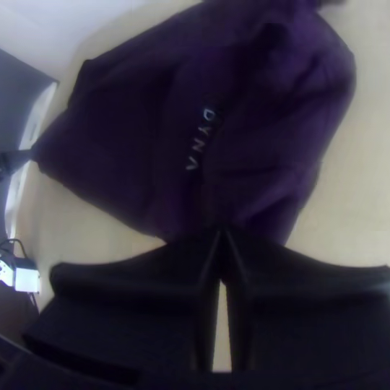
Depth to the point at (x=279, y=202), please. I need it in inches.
6.4 in
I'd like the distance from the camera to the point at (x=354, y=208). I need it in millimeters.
148 mm
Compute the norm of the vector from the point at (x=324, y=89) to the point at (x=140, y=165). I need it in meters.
0.199 m
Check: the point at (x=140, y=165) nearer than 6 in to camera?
nope
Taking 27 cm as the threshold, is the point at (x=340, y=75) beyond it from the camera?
nope
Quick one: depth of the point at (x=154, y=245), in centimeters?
23.8 cm
